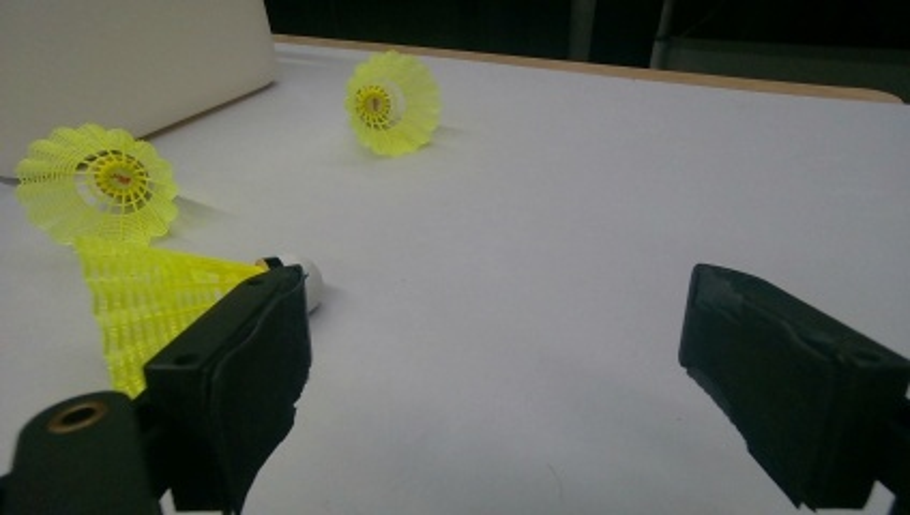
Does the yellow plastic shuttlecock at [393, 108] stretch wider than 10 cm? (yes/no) no
